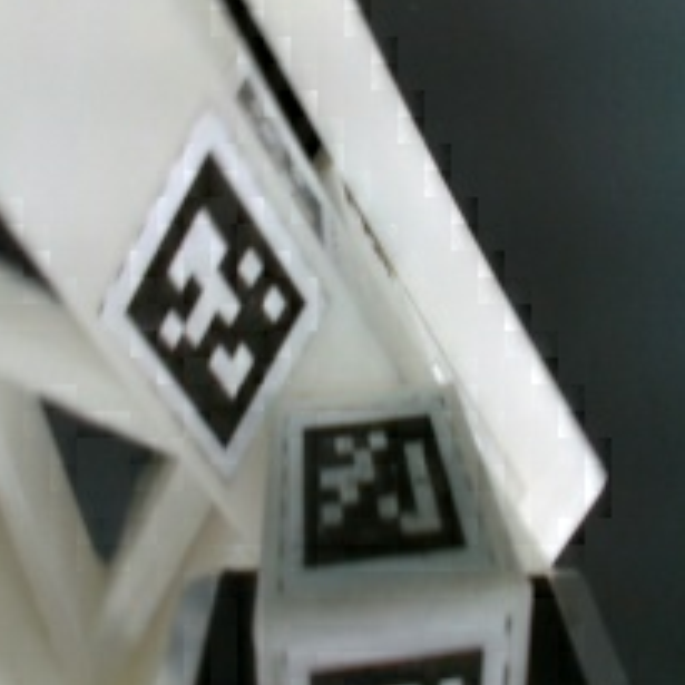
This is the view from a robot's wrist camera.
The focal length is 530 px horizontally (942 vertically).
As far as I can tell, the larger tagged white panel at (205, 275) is 85 millimetres from the camera.
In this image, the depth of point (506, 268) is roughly 189 millimetres.
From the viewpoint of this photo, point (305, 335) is 88 millimetres away.
